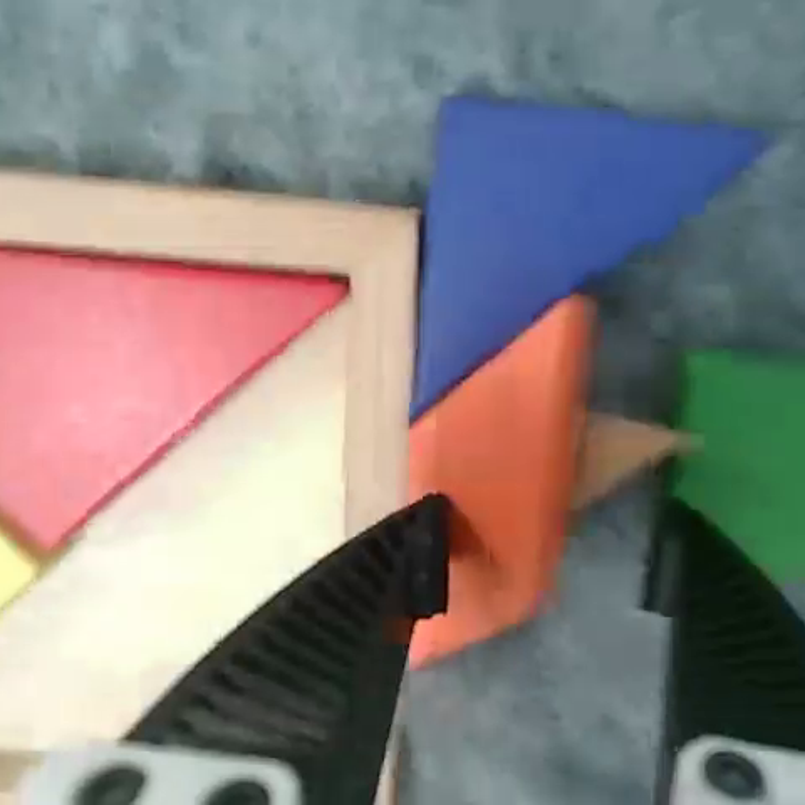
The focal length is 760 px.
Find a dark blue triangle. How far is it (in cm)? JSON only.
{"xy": [547, 193], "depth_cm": 11.0}
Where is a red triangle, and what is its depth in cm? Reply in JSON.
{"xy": [89, 359], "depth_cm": 11.7}
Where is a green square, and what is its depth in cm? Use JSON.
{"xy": [789, 470], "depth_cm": 12.2}
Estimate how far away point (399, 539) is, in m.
0.111
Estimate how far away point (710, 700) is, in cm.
8.5
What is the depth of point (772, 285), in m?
0.123
